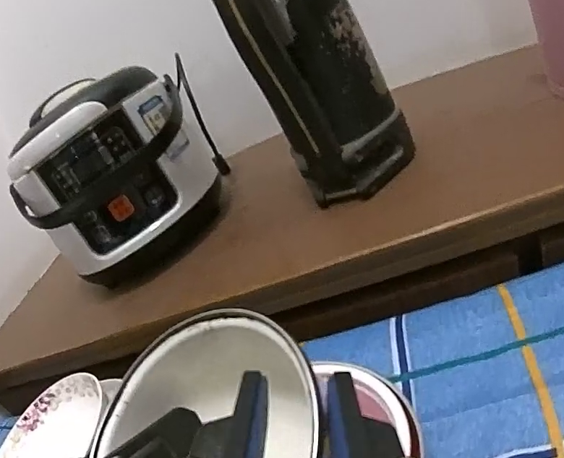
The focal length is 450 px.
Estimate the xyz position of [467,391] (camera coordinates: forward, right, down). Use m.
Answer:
(0.227, 0.107, 0.092)

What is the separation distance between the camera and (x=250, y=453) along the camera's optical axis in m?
0.084

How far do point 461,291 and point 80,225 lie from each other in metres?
0.358

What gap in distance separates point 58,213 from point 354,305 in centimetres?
29.9

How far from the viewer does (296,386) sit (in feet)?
0.435

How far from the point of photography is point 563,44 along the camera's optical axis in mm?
331

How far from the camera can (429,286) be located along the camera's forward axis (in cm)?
31.8

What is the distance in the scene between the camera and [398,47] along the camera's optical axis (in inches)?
23.60

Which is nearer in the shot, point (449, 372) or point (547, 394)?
point (547, 394)

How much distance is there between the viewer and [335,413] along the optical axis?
0.320 feet

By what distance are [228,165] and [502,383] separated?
53.2 centimetres

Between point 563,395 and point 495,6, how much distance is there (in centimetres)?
57.2

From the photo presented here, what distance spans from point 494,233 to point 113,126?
13.63 inches

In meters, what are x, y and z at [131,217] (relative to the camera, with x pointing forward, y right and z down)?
(0.423, -0.149, -0.013)

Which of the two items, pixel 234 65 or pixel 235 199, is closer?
pixel 235 199

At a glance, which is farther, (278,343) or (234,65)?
(234,65)

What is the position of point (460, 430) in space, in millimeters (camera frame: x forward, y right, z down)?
(208, 97, 108)

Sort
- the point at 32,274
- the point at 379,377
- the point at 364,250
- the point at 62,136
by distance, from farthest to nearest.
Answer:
1. the point at 32,274
2. the point at 62,136
3. the point at 364,250
4. the point at 379,377

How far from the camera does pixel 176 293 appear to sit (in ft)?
1.304

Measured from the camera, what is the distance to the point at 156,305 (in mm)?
397

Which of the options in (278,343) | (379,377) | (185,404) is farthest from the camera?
(379,377)

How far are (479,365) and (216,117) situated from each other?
56.8cm

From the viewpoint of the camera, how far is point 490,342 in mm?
247
